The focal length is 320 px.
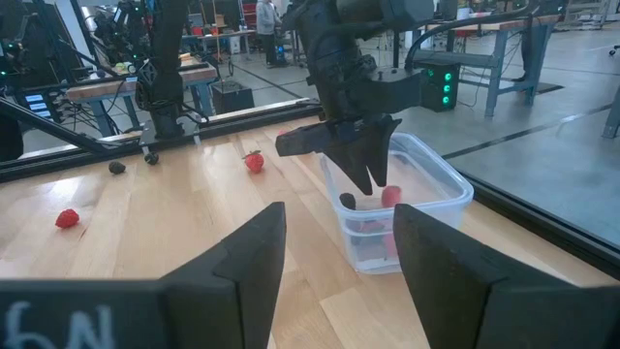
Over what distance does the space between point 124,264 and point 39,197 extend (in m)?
0.31

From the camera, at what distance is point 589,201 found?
180.0 cm

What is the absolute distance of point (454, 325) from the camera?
6.9 cm

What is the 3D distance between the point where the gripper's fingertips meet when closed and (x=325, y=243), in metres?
0.25

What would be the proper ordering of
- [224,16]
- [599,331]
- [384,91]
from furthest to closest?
[224,16], [384,91], [599,331]

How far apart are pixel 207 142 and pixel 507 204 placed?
57.4cm

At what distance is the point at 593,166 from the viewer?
2128 millimetres

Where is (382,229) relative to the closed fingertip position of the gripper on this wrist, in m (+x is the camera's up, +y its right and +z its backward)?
(-0.028, 0.051, -0.156)

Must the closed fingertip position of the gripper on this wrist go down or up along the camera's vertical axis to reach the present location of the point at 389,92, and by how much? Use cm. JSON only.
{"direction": "up", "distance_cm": 9.5}

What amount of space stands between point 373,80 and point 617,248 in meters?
0.27

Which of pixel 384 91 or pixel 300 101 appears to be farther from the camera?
pixel 300 101

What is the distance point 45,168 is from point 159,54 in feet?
1.09

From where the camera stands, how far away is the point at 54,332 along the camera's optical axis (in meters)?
0.04

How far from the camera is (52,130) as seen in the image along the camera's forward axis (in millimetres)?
605

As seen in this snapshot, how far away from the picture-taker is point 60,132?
2.012ft

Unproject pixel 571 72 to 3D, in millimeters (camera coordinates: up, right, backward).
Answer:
(1380, 3562, -4228)

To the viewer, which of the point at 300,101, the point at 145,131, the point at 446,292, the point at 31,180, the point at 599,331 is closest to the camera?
the point at 599,331

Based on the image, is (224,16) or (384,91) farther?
(224,16)

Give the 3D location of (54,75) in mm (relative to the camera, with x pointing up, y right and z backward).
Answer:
(591, -1522, -1864)

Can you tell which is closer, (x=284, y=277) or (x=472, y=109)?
(x=284, y=277)

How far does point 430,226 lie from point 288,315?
224 mm

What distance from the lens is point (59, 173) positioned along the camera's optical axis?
62.0 cm

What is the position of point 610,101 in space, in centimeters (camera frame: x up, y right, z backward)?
(74.2, 308.9, -319.0)

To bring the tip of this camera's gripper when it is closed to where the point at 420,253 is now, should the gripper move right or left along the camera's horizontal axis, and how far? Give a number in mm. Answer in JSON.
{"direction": "right", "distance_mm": 19}

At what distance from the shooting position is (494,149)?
2.49 meters

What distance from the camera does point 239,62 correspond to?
503.0cm

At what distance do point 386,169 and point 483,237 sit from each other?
128 mm
